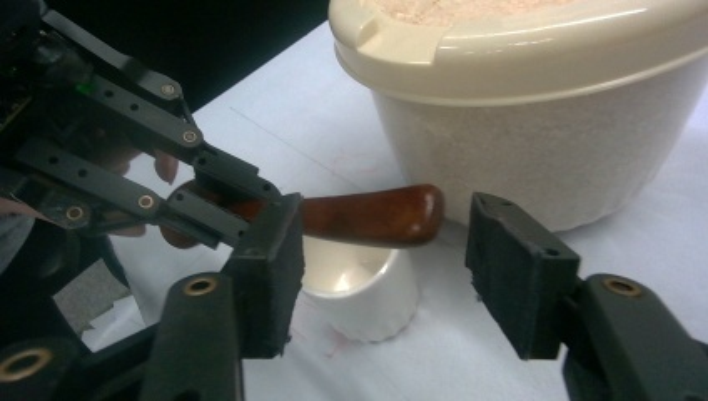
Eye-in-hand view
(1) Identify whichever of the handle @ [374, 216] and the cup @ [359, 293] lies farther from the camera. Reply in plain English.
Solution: The cup sits farther back.
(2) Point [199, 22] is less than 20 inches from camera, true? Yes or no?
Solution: no
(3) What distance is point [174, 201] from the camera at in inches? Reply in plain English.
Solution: Estimated at 5.3 inches.
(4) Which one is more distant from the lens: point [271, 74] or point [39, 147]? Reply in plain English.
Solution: Point [271, 74], it's more distant.
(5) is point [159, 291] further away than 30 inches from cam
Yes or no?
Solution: no
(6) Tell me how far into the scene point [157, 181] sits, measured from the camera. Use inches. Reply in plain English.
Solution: 16.3 inches, roughly.
